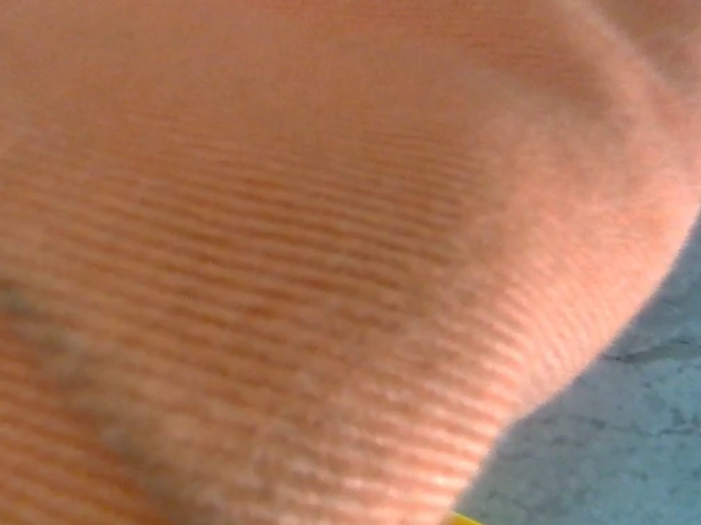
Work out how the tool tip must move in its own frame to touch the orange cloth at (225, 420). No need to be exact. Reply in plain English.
To get to the orange cloth at (225, 420): 7 mm to the left, 37 mm up and 27 mm back.
